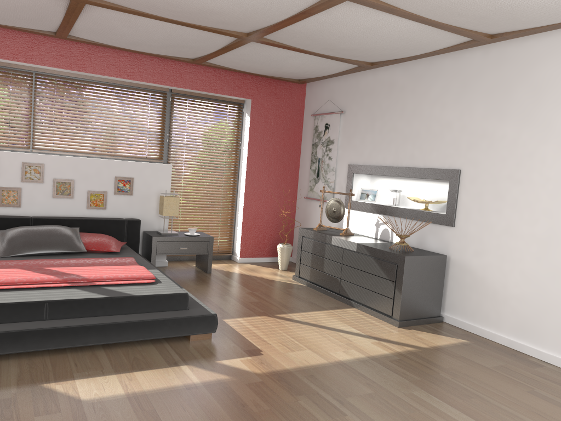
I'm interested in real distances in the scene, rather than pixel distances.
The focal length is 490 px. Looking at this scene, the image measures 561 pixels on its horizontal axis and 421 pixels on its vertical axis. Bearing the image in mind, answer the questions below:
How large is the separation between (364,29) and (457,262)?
7.03 feet

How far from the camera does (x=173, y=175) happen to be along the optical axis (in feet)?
19.7

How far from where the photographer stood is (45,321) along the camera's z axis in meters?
3.00

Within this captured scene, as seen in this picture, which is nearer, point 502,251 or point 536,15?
point 536,15

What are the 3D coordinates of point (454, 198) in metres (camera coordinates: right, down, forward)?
(1.55, -0.10, 4.32)

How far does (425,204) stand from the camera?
478 cm

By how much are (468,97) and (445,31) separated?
80 cm

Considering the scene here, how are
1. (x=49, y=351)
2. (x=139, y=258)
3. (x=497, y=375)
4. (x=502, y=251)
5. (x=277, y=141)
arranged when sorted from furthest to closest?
1. (x=277, y=141)
2. (x=139, y=258)
3. (x=502, y=251)
4. (x=497, y=375)
5. (x=49, y=351)

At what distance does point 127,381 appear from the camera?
2.69 meters

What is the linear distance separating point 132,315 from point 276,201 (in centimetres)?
348

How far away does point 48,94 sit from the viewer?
5.24 metres

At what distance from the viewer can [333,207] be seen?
17.5ft

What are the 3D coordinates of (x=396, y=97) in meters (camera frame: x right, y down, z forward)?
(1.20, -1.16, 5.02)

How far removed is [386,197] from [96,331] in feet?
11.5

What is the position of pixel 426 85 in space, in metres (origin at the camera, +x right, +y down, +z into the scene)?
(1.40, -1.20, 4.67)

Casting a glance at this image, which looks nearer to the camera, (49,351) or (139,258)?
(49,351)

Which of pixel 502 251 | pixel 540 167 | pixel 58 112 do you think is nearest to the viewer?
pixel 540 167

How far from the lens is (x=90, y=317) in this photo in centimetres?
316

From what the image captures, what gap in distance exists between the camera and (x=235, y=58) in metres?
5.05

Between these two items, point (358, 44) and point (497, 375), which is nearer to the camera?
point (497, 375)

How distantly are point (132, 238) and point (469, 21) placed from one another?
153 inches

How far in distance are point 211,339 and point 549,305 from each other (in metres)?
2.47

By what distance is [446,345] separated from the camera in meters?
3.75
